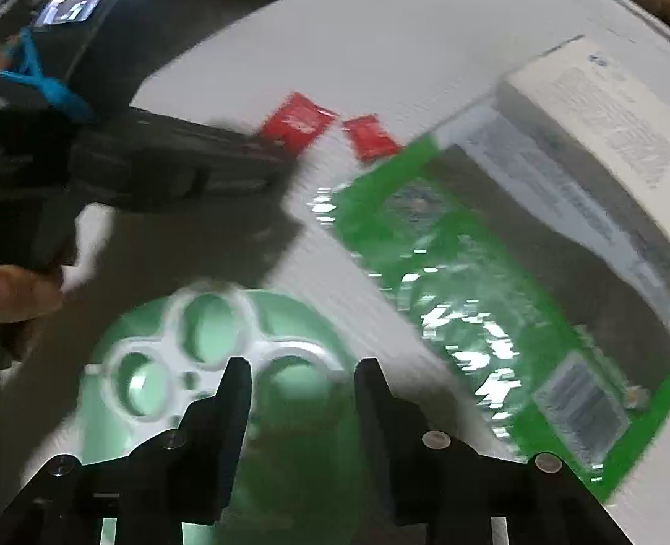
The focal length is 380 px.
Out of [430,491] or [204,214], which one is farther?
[204,214]

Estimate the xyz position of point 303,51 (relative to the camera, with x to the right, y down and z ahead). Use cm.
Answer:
(-2.2, -17.5, 26.7)

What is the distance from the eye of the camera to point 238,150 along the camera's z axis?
0.457 feet

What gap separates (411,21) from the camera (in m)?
0.272

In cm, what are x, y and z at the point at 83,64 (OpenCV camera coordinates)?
(-7.3, -6.2, 8.2)

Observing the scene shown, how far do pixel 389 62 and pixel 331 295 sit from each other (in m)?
0.183

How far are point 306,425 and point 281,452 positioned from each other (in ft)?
0.049

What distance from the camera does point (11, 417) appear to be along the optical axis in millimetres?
161

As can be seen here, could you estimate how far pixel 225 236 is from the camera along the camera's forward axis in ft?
0.643

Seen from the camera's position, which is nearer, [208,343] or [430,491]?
[430,491]

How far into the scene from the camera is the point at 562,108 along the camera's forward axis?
0.555 ft

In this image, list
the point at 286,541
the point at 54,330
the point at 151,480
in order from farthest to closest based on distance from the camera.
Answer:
the point at 54,330, the point at 286,541, the point at 151,480

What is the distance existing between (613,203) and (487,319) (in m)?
0.103

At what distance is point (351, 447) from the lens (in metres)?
0.138

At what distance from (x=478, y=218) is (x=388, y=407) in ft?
0.377

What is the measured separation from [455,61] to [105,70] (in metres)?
0.239

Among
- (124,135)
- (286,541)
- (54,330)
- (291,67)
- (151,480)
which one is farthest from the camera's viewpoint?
(291,67)

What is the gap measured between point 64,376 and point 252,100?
0.718 feet

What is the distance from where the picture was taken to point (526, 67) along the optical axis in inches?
7.20

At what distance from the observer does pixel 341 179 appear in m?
0.201

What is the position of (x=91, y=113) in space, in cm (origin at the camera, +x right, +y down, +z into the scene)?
(-6.9, -4.6, 8.7)

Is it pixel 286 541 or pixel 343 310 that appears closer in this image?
pixel 286 541

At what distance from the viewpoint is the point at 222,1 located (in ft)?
2.159
